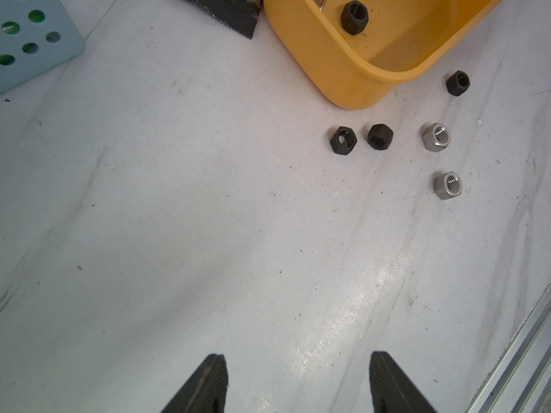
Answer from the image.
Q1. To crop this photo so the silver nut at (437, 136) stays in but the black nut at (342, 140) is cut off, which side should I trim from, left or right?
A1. left

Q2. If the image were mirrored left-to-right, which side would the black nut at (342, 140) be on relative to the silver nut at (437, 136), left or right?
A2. right

